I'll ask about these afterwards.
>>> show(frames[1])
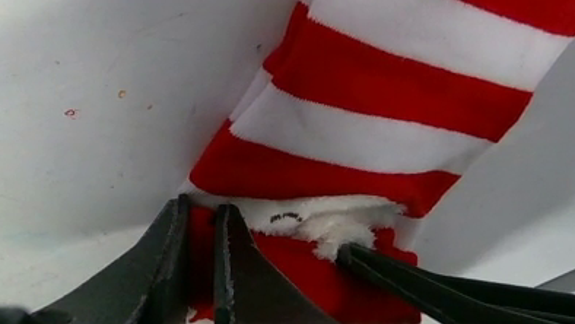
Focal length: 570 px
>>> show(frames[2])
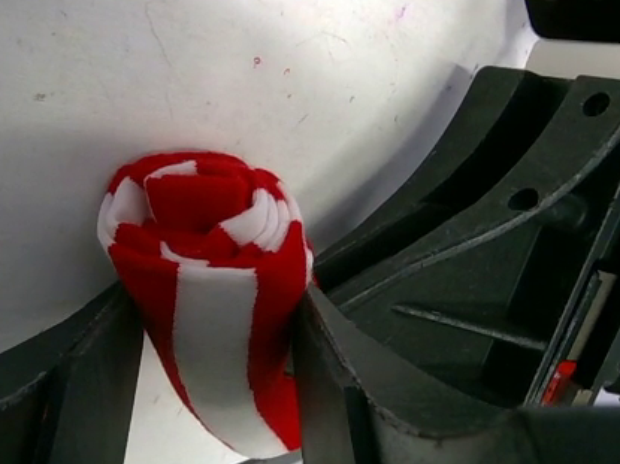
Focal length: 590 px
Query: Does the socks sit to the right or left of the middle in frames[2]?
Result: Left.
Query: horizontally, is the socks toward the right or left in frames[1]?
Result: Right.
